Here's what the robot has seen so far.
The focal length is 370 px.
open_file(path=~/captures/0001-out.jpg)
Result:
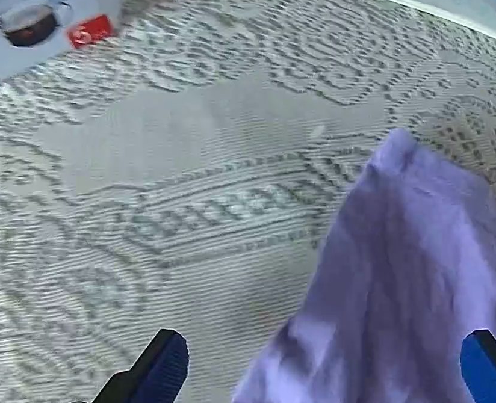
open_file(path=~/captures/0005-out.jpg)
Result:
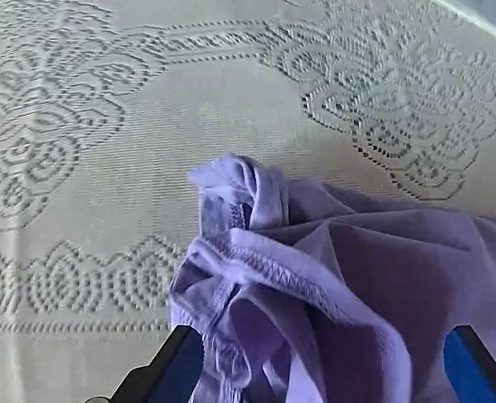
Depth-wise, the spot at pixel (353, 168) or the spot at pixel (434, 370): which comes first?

Looks like the spot at pixel (434, 370).

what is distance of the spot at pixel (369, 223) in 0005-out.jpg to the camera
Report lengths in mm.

The spot at pixel (369, 223) in 0005-out.jpg sits about 178 millimeters away.

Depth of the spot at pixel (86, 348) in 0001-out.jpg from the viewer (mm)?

It's roughly 141 millimeters from the lens.

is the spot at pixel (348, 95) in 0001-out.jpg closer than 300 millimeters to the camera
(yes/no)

Yes

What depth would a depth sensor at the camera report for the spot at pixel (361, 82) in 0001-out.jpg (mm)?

Somewhere near 163 millimeters.

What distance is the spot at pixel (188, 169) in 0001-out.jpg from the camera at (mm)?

158 millimeters or so.

